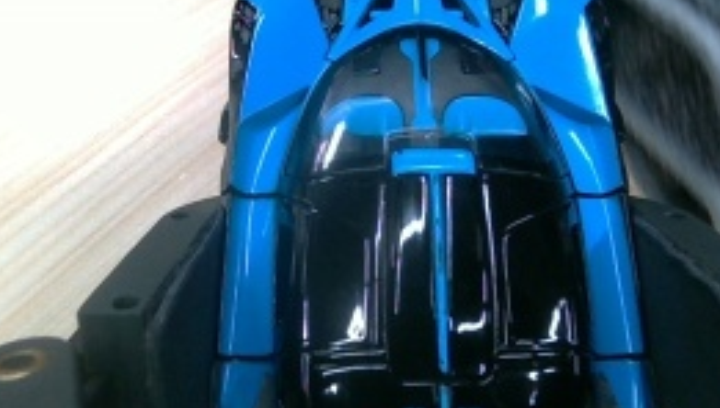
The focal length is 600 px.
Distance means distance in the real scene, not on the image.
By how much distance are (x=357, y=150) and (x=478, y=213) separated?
0.063 ft

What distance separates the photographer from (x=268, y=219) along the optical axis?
0.278 feet

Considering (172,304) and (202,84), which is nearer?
(172,304)

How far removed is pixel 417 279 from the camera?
0.258ft

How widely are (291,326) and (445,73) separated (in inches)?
1.74

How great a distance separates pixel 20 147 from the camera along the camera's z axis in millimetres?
208

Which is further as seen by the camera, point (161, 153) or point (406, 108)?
point (161, 153)

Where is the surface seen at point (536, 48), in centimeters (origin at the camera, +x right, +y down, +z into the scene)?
(2.8, -2.4, 9.3)

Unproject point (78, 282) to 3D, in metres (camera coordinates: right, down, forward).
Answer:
(-0.087, 0.024, 0.185)

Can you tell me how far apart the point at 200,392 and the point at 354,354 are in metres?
0.020

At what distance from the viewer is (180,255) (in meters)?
0.075

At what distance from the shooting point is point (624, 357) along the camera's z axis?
7.9 cm

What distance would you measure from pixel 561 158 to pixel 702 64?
81 mm

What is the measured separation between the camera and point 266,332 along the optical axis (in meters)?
0.081

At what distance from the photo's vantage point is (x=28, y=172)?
203 mm

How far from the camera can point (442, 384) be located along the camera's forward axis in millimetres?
76

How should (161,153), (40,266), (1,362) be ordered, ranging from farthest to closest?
(161,153)
(40,266)
(1,362)

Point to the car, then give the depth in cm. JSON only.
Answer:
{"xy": [428, 144], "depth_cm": 8.4}
